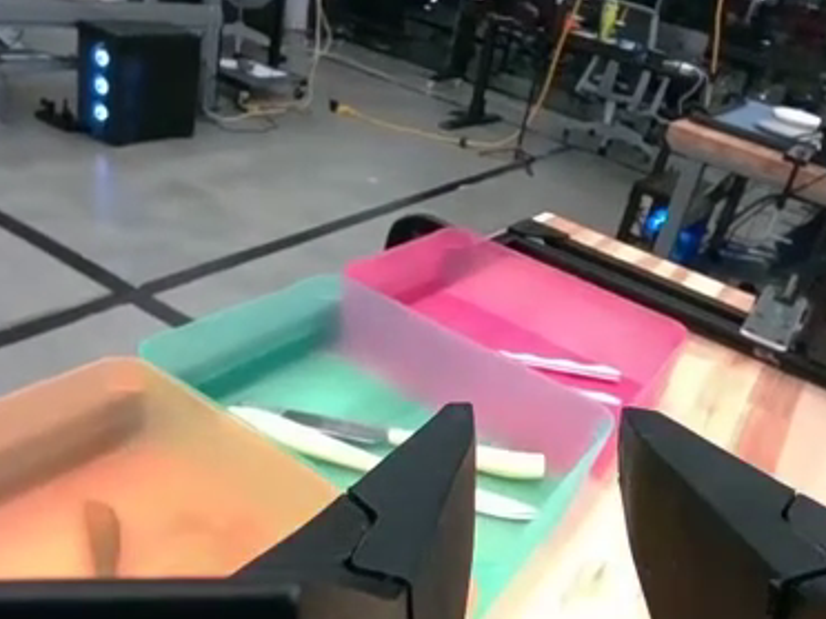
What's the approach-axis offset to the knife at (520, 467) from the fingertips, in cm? 32.4
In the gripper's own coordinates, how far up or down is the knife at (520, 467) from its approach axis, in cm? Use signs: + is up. -20.9
